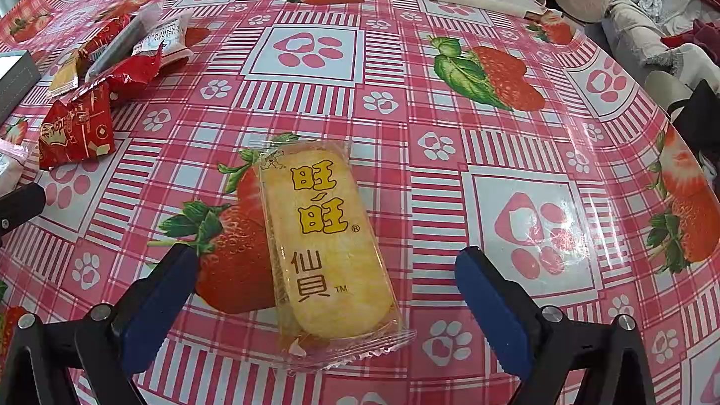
Operator: Would you mind estimating how wide the rice cracker near (327, 247) is?
(a) 21 millimetres
(b) 7 millimetres
(c) 12 millimetres
(d) 37 millimetres
Robot: (d)
Operator: Along the viewing direction, how far away is the rice cracker near (327, 247)?
(a) 286 millimetres
(b) 102 millimetres
(c) 479 millimetres
(d) 170 millimetres
Robot: (b)
